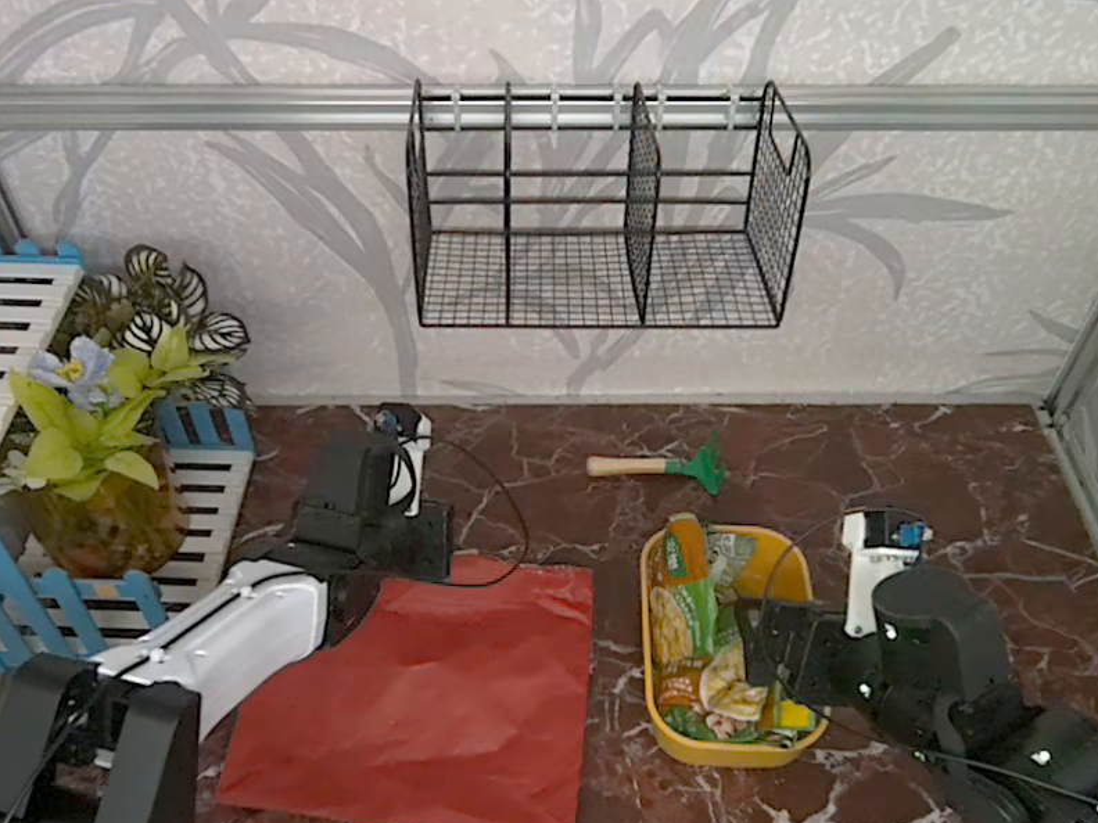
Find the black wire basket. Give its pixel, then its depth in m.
(530, 205), 1.061 m
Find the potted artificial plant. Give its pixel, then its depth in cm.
(101, 464), 85.0 cm
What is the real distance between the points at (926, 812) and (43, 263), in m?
0.967
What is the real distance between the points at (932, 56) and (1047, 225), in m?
0.257
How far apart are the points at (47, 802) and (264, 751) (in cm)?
43.1
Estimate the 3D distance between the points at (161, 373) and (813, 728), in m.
0.657
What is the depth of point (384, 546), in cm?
80.5
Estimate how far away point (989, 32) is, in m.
0.941
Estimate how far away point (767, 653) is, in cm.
71.6
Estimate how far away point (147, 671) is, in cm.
52.7
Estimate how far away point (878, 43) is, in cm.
94.4
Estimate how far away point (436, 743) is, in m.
0.928
